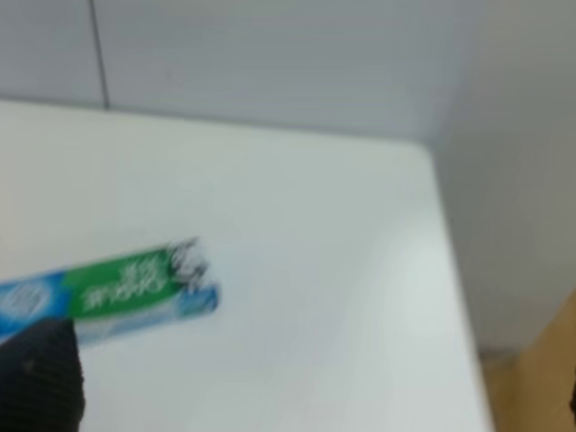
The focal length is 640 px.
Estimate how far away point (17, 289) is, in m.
0.535
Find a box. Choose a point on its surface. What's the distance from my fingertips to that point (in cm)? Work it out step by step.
Where the fingertips would meet: at (334, 361), depth ≈ 12.0 cm
Box: at (99, 290), depth ≈ 54.5 cm
Forward = object depth - fingertip depth = 54.5 - 12.0 = 42.5 cm
Right of the fingertips ≈ -19.0 cm
Down from the fingertips ≈ 4.5 cm
Straight-line distance = √(forward² + right² + down²) = √(42.5² + (-19.0)² + 4.5²) = 46.8 cm
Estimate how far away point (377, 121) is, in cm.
75.9
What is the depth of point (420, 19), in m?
0.633
